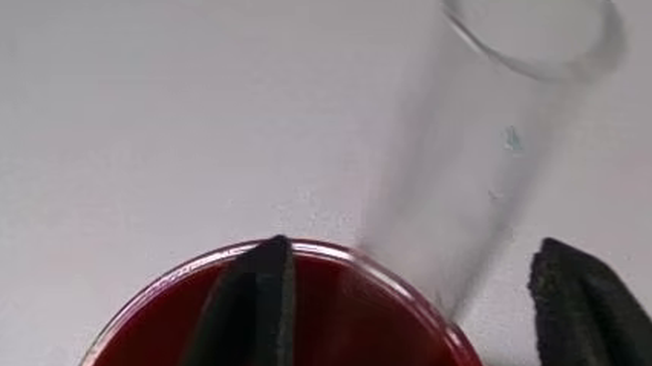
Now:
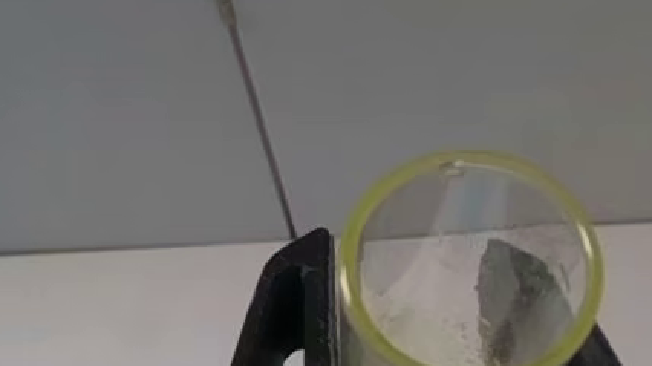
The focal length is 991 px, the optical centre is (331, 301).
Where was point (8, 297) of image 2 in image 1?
out of view
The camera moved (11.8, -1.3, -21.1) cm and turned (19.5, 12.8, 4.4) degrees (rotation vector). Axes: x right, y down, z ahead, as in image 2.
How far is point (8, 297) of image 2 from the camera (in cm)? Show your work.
In image 1: out of view, so can't triangulate
Estimated depth ~ 52.0 cm
